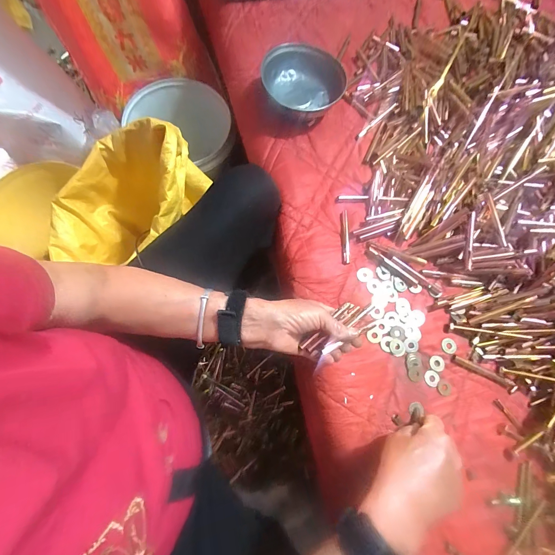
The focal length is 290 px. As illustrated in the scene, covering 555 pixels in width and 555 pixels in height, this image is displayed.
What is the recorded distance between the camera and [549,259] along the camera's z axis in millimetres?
401

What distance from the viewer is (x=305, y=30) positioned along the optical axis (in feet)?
1.948

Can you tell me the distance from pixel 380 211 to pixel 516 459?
0.389 meters

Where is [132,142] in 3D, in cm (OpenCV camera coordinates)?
(-26.4, -24.7, 52.4)

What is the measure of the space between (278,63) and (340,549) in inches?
26.24

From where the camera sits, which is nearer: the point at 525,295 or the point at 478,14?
the point at 525,295

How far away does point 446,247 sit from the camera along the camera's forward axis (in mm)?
440

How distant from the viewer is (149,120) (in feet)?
1.574

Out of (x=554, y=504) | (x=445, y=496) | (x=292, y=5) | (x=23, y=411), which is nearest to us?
(x=23, y=411)

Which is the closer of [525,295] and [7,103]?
[525,295]

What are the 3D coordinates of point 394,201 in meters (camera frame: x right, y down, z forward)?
(0.188, -0.122, 0.465)

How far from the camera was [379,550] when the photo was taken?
242mm

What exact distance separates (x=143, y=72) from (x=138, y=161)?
36.6 cm

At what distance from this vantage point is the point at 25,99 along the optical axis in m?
0.722

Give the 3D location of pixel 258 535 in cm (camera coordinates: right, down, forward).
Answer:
(-3.6, 50.0, 55.4)

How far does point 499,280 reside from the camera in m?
0.443

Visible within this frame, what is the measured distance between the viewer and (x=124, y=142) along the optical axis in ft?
1.747

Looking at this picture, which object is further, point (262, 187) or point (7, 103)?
point (7, 103)

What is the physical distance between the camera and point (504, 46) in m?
0.580

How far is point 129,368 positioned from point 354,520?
0.258 metres

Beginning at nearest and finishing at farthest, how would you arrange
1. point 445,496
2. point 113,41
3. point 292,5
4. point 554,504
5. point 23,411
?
1. point 23,411
2. point 445,496
3. point 554,504
4. point 292,5
5. point 113,41

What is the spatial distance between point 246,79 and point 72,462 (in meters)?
0.627

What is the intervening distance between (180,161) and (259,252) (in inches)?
9.15
